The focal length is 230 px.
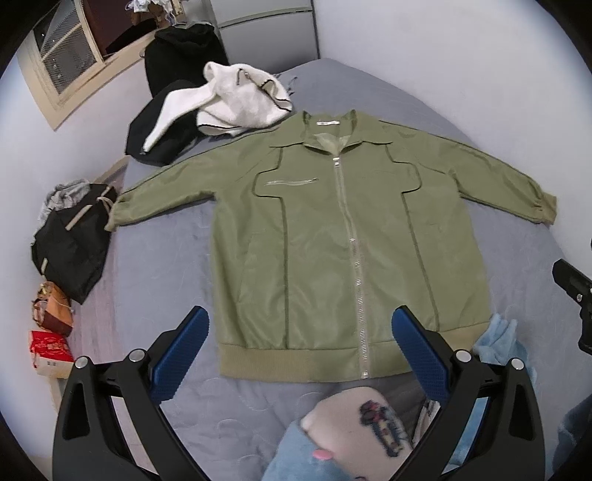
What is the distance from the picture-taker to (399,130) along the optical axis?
0.527m

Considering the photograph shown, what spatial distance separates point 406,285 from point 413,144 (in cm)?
39.3

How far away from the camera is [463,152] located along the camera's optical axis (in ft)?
1.493

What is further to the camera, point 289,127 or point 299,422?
point 289,127

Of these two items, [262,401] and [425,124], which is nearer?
[262,401]

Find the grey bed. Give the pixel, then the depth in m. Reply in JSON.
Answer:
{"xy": [155, 266], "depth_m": 0.417}

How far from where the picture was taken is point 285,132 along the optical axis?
54.8cm

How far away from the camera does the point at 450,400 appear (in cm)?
4.3

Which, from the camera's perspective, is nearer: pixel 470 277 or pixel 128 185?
pixel 470 277

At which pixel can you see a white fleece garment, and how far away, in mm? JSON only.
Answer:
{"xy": [241, 98], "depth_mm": 524}

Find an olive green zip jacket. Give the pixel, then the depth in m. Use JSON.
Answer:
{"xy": [318, 236], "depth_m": 0.399}

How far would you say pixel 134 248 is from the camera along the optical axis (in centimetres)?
44.8

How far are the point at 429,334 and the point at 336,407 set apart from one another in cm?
21.5

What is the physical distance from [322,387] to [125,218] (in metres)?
0.590

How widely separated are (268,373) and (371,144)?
0.547 m

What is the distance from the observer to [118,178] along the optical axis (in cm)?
138.0

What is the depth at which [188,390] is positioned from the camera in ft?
0.961

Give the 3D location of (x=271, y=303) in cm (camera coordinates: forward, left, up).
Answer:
(35.4, 4.1, -9.4)

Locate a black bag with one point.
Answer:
[70,244]

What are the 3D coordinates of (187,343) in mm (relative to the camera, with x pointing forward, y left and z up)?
(84, 47, -42)

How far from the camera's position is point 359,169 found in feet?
1.563
